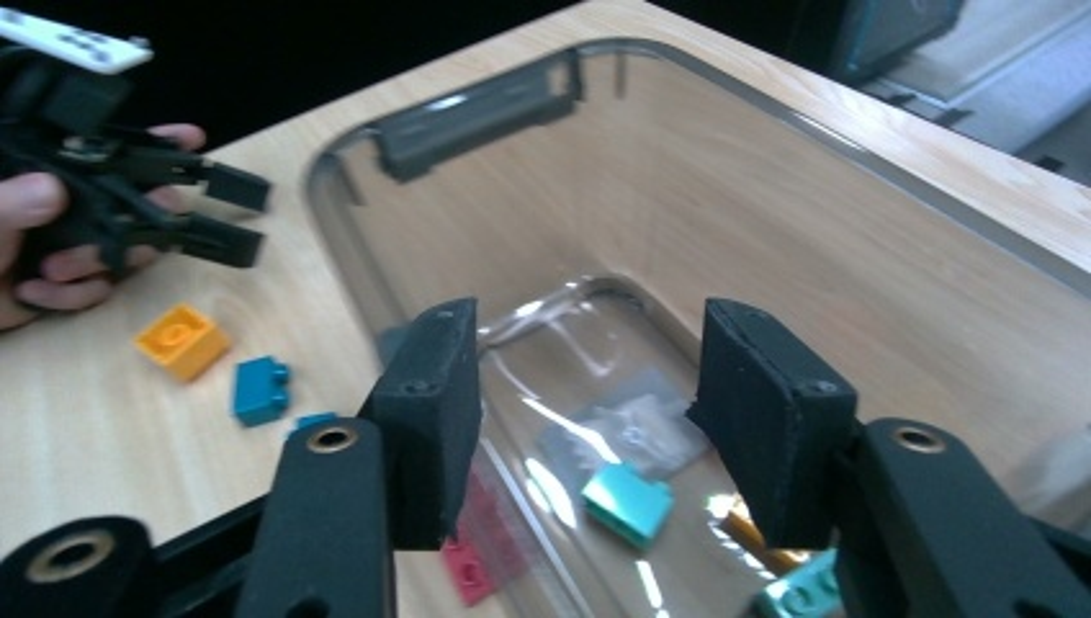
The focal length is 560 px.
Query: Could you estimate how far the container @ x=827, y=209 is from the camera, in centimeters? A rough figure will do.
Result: About 20 cm.
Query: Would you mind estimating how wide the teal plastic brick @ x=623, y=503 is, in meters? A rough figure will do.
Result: About 0.03 m.
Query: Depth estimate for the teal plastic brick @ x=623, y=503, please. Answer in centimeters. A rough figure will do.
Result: About 23 cm.
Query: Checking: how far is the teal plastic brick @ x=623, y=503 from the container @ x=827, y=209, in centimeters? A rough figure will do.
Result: About 14 cm.
